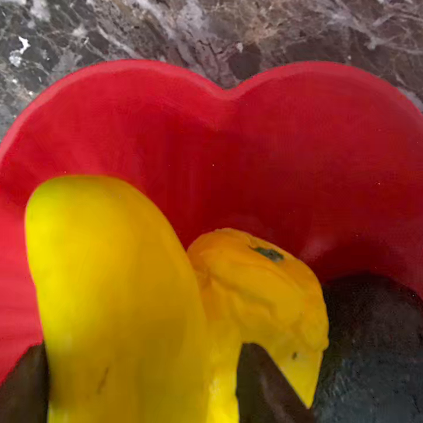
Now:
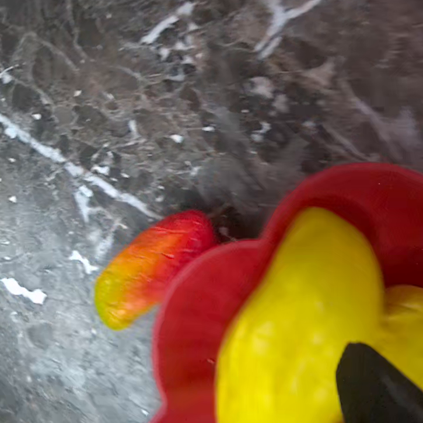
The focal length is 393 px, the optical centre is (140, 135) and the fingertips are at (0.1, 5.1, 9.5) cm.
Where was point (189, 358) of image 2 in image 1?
out of view
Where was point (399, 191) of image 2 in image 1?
[154, 94]
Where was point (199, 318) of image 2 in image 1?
out of view
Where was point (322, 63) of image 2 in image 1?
out of view
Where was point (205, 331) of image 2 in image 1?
out of view
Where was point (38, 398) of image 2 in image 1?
out of view
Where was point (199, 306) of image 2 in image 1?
out of view
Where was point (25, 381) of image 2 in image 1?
out of view
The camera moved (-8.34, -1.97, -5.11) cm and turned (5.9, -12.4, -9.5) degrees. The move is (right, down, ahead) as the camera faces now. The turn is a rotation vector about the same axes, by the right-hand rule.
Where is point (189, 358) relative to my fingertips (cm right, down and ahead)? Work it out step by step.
Same point in image 1: out of view, so can't triangulate
Depth by eye ≈ 19.7 cm
Right of the camera ≈ 2.5 cm
Down from the camera ≈ 10.4 cm
From the fingertips = (right, down, depth) − fingertips = (2.5, 10.4, 19.7) − (0.1, 5.1, 9.5) = (2.4, 5.3, 10.2) cm
Between the fingers? no
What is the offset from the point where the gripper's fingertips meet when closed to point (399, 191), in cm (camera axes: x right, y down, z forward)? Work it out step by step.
Same point in image 1: (154, 94)
Lens distortion: small
With the camera's turn undone = (154, 94) rotated by (-5.9, 12.4, 9.5) degrees = (244, 144)
Shift in x = 244 − 399 = -155 px
Pixels from centre = 244 − 140 = 104 px
Depth = (focal length × move right − pixels from centre × move ahead) ÷ shift = (393 × (-8.34) − 104 × (-5.11)) ÷ (-155) = (-3277.62 − (-531.44)) ÷ (-155) = -2746.18 ÷ (-155) = 17.7 cm
Right of the camera ≈ 11.7 cm
Down from the camera ≈ 2.3 cm
From the fingertips = (right, down, depth) − fingertips = (11.7, 2.3, 17.7) − (0.1, 5.1, 9.5) = (11.6, -2.8, 8.2) cm
Between the fingers? no
